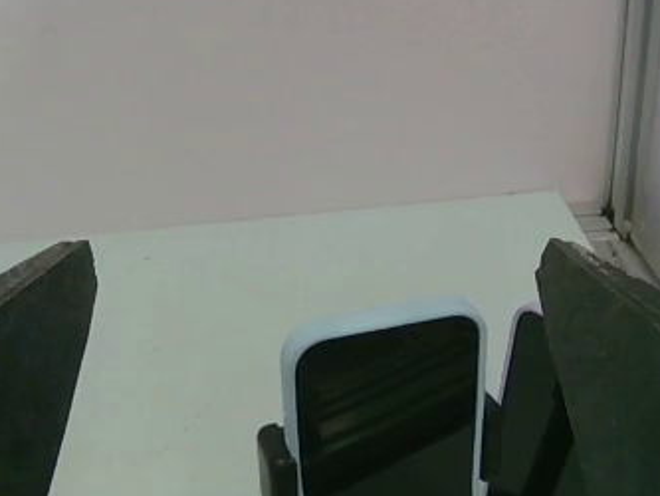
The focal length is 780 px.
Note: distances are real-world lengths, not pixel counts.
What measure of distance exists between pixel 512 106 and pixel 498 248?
143 mm

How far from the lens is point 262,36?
0.711m

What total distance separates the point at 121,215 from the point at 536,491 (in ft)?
1.834

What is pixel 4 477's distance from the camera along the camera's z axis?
113mm

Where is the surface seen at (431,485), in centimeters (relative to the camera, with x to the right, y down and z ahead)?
(3.7, 8.6, 29.7)

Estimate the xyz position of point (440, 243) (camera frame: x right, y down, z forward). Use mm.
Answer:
(105, -7, 754)

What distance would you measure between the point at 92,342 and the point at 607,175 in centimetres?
53.1

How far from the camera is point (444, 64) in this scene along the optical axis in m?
0.734

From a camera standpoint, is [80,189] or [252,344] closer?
[252,344]

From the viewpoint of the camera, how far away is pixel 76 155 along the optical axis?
772mm

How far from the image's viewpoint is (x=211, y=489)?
533 mm

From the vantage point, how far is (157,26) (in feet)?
2.302

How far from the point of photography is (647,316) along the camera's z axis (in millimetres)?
104

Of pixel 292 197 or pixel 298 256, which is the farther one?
pixel 292 197

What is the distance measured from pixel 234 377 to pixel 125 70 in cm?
31.2

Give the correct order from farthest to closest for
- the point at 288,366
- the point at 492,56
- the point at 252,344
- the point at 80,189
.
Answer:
the point at 80,189, the point at 492,56, the point at 252,344, the point at 288,366

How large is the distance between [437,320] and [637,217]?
1.943 feet

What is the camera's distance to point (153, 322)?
2.243ft

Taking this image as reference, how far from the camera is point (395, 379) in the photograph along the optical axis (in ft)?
0.895

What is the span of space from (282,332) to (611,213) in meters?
0.376

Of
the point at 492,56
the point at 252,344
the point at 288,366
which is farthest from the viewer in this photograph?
the point at 492,56

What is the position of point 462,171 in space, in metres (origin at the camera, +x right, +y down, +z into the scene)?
(0.135, -0.080, 0.798)
